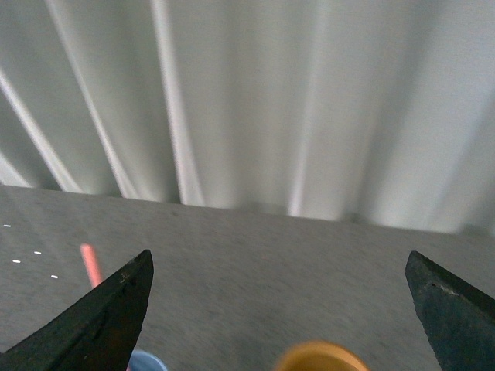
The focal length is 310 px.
* **forward gap from the fingertips along the tool axis to the blue cup at x=141, y=359:** 3.4 inches
* **in-plane offset from the gripper axis to the blue cup at x=141, y=359:** left by 4.1 inches / down by 8.0 inches
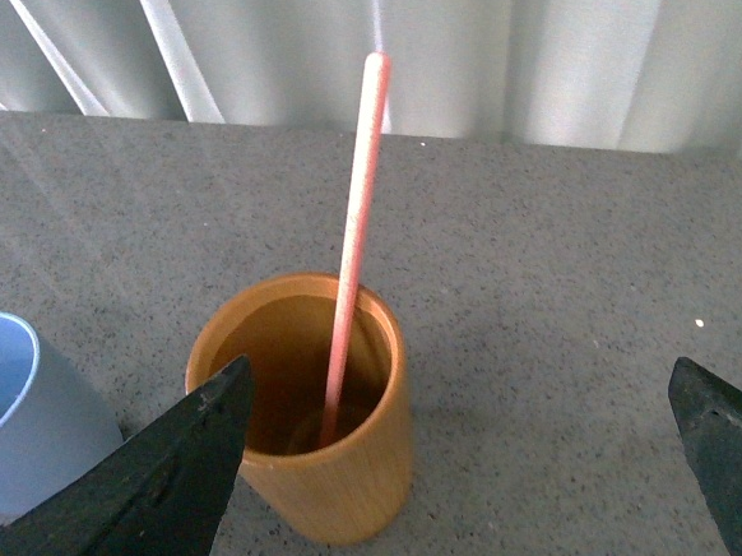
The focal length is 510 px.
* **forward gap from the fingertips along the tool axis to the blue cup at x=58, y=425:** 3.4 inches
* **in-plane offset from the gripper axis to the blue cup at x=58, y=425:** left by 6.7 inches / down by 4.5 inches
